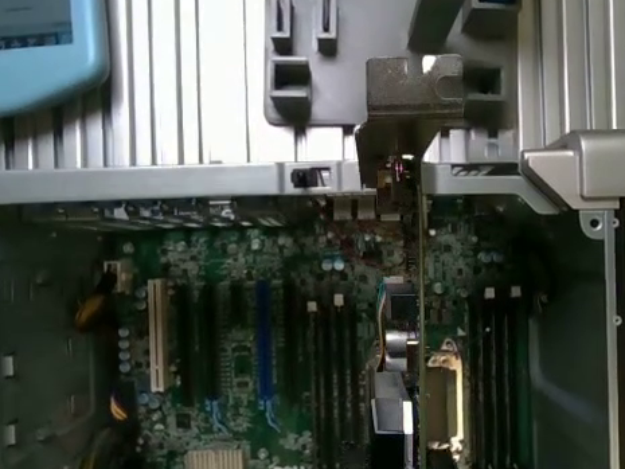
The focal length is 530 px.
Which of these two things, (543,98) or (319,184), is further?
(543,98)

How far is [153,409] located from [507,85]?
1.207ft

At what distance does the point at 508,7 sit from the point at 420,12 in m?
0.074

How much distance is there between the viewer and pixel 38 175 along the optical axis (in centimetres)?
27.6

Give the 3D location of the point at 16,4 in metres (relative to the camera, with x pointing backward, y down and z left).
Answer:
(-0.427, -0.174, 0.223)

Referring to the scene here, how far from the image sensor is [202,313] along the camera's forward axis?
420 mm

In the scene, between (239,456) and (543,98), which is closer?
(239,456)

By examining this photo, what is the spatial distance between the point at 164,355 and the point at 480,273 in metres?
0.254

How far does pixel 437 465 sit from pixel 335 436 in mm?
294

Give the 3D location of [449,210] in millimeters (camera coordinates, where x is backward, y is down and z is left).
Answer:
(-411, -19, -108)

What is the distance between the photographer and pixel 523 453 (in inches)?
15.57

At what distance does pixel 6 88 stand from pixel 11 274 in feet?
0.590

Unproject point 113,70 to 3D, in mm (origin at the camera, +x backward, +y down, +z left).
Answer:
(-455, -134, 163)

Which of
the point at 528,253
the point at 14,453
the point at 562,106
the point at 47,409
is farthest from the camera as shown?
the point at 562,106

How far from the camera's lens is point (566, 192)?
10.35 inches

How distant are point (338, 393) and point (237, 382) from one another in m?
0.080

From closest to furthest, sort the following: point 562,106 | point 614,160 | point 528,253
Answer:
point 614,160
point 528,253
point 562,106

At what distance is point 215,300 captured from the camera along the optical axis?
0.418 meters

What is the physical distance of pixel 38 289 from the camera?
1.103 feet

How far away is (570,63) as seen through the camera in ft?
1.421

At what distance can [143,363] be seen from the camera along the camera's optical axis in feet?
1.377

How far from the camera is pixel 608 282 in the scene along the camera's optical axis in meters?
0.257
